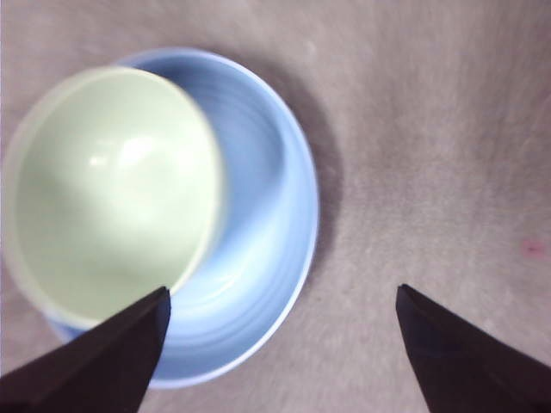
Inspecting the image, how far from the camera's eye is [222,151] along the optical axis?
0.253 metres

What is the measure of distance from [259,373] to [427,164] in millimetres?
158

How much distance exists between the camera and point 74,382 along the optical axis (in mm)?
76

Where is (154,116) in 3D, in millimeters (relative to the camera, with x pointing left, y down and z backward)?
(78, -54, -237)

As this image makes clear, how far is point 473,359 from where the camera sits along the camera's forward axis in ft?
0.265

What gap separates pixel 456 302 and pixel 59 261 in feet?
0.745

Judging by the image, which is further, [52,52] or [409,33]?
[52,52]

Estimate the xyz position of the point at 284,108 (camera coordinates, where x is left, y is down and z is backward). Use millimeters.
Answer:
(-1, -55, -220)

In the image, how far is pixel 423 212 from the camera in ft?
0.712

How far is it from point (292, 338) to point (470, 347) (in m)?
0.159

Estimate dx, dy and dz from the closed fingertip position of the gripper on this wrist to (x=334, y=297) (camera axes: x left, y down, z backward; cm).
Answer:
(-2.9, 2.4, -10.3)

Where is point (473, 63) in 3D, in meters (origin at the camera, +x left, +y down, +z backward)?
(-0.106, -0.079, -0.217)

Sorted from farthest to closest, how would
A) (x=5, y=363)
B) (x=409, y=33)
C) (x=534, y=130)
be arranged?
(x=5, y=363) > (x=409, y=33) > (x=534, y=130)

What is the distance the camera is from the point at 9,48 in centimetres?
31.4

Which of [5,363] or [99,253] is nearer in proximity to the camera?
[99,253]

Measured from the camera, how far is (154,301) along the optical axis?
111mm

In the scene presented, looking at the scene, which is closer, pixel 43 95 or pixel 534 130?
pixel 534 130

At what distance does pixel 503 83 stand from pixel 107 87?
0.217 m

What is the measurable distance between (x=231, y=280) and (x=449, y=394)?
0.169 meters

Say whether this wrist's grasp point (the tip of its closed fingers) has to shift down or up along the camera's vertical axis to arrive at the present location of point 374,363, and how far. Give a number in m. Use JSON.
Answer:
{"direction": "down", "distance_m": 0.059}

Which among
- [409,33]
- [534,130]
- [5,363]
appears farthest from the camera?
[5,363]

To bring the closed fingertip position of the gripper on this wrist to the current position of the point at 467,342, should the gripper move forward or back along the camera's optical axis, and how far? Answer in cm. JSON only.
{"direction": "back", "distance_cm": 3.8}

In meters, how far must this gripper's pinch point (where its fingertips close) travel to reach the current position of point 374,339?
0.117

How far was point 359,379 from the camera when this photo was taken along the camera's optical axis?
21.8 cm

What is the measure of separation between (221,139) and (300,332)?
13.1 centimetres

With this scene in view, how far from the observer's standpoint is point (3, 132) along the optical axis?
0.306 meters

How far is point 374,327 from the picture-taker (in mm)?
218
